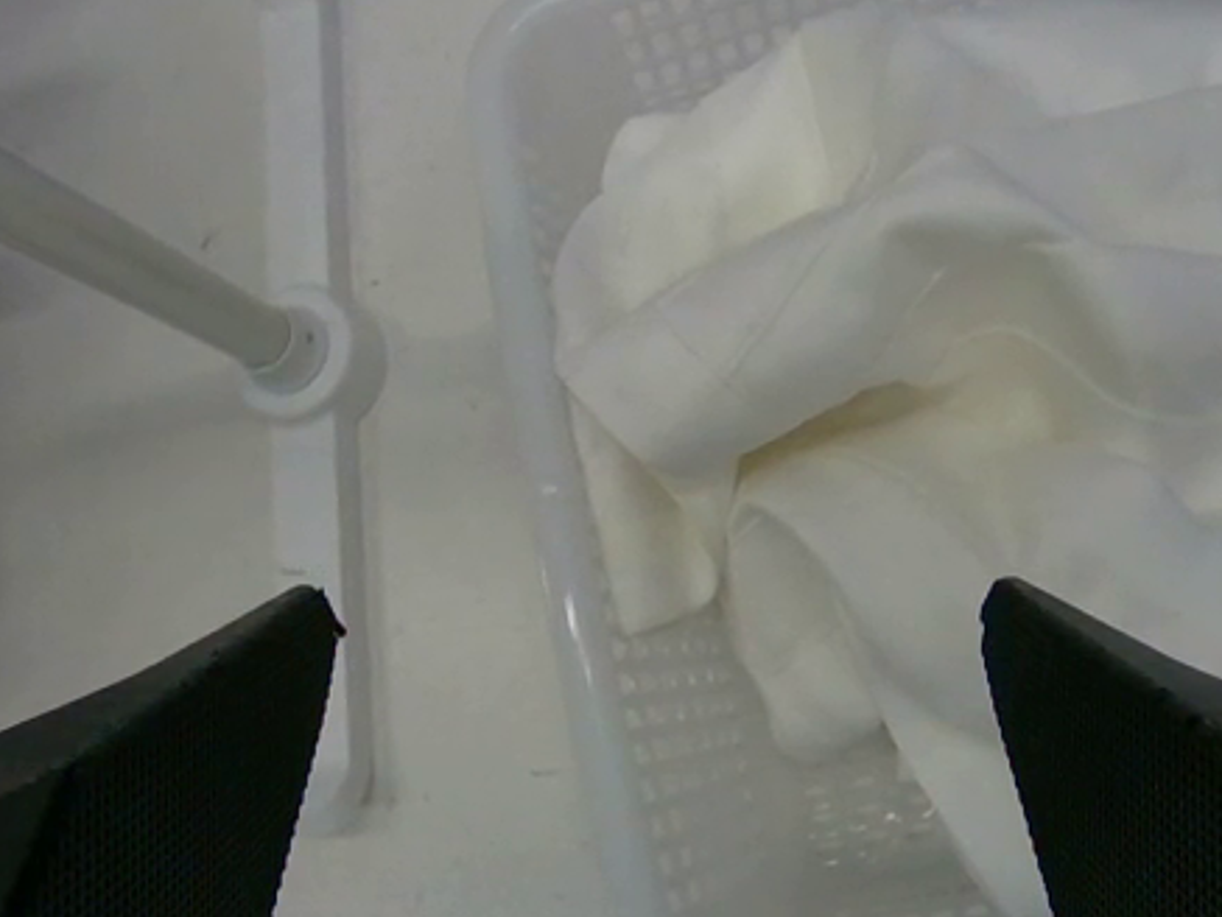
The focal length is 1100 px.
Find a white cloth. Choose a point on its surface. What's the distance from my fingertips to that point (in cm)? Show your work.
Where the fingertips would meet: at (658, 580), depth ≈ 14.9 cm
White cloth: at (954, 306), depth ≈ 29.6 cm
Forward = object depth − fingertip depth = 29.6 − 14.9 = 14.7 cm
Right of the fingertips ≈ 7.8 cm
Down from the fingertips ≈ -5.6 cm
Distance = √(forward² + right² + down²) = √(14.7² + 7.8² + (-5.6)²) = 17.6 cm
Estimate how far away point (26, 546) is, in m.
0.478
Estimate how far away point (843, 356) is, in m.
0.288
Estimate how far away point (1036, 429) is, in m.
0.303
